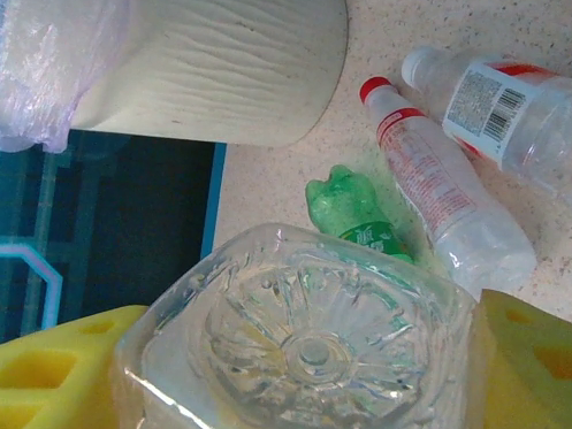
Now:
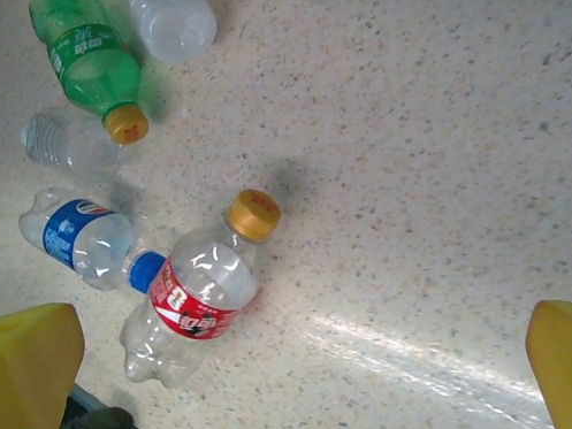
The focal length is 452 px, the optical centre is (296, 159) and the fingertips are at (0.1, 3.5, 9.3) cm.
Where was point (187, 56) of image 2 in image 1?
[492, 287]
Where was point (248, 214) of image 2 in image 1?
out of view
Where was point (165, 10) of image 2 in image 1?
[486, 260]
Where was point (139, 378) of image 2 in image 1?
out of view
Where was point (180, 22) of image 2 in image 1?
[495, 263]
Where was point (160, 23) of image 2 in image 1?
[478, 271]
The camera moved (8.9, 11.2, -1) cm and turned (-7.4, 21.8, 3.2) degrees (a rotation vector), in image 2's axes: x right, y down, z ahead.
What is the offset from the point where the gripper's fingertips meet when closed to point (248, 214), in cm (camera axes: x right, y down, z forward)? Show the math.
In image 1: out of view, so can't triangulate
Depth ≈ 26.3 cm
Right of the camera = (x − centre x) × depth / focal length = (248 − 296) × 26.3 / 452 = -2.8 cm
Down from the camera = (y − centre y) × depth / focal length = (214 − 159) × 26.3 / 452 = 3.2 cm
Offset = (right, down, depth) − fingertips = (-2.8, 3.2, 26.3) − (0.1, 3.5, 9.3) = (-2.9, -0.3, 17.0) cm
Between the fingers? no
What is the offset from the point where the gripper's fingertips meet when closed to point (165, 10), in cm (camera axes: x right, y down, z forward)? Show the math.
In image 1: (486, 260)
Lens distortion: small
Without the rotation = (486, 260) rotated by (7.4, -21.8, -3.2) degrees = (305, 189)
Shift in y = 189 − 10 = 179 px
Pixels from centre = 189 − 159 = 30 px
Depth = (focal length × move down − pixels from centre × move ahead) / shift = (452 × 11.2 − 30 × (-1)) / 179 = (5062.4 − (-30)) / 179 = 5092.4 / 179 = 28.4 cm
Right of the camera = (x − centre x) × depth / focal length = (165 − 296) × 28.4 / 452 = -8.2 cm
Down from the camera = (y − centre y) × depth / focal length = (10 − 159) × 28.4 / 452 = -9.4 cm
Offset = (right, down, depth) − fingertips = (-8.2, -9.4, 28.4) − (0.1, 3.5, 9.3) = (-8.3, -12.9, 19.1) cm
Between the fingers? no
